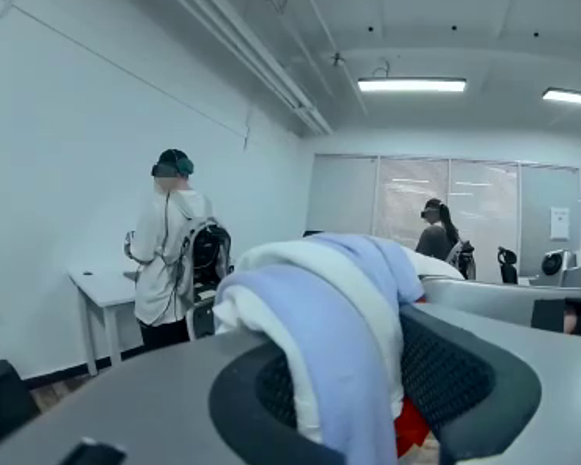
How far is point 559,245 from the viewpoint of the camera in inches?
77.27

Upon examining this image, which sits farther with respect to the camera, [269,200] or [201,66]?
[269,200]

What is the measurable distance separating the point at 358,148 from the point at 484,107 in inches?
83.72

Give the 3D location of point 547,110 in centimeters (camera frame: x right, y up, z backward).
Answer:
(377.9, 175.3, -188.5)

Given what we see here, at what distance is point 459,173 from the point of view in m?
2.704

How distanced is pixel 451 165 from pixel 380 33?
82.33 inches

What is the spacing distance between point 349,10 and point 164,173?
2641 mm

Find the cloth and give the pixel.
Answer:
(330,324)

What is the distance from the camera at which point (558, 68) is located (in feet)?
4.218

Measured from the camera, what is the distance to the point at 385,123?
3.186m

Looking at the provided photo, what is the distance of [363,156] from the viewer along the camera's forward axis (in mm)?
3361

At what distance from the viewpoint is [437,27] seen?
1761 mm

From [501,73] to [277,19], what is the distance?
10.462 feet

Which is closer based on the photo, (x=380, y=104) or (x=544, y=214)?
(x=544, y=214)

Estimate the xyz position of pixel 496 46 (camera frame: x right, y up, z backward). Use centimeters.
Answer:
(222.9, 211.3, -147.8)

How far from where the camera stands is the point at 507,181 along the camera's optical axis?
92.39 inches

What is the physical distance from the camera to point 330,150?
3613 millimetres

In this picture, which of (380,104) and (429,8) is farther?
(380,104)
